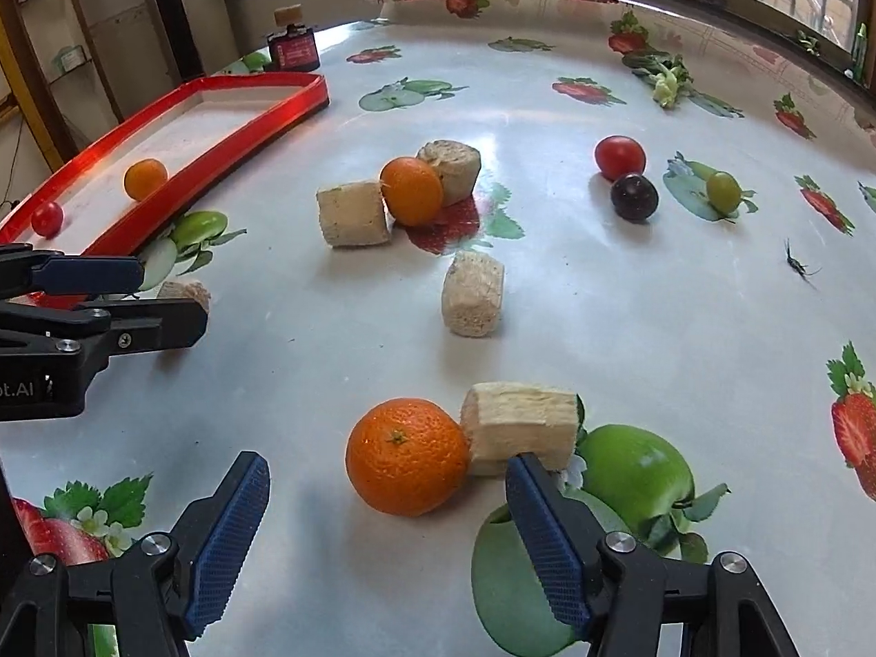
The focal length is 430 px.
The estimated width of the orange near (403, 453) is 3.4 centimetres.
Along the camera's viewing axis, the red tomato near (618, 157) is 20.9 centimetres out.
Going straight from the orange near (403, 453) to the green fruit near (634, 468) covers 8.5 centimetres.
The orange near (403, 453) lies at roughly 11.2 centimetres from the camera.
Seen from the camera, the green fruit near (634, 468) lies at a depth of 12.7 centimetres.
